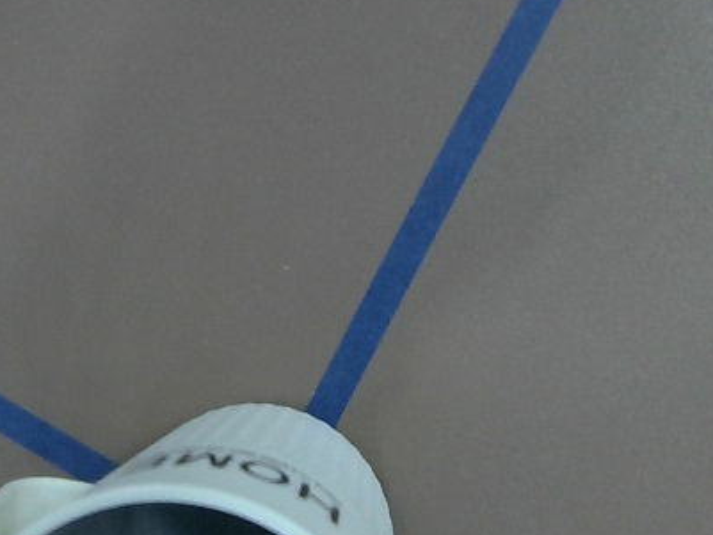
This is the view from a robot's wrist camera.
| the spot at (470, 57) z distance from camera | 9 in |
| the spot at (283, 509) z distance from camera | 6 in |
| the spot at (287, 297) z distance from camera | 9 in |
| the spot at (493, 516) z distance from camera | 9 in |
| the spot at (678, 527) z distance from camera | 9 in |
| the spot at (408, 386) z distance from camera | 9 in |
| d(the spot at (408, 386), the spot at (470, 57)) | 4 in |
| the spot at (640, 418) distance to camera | 9 in |
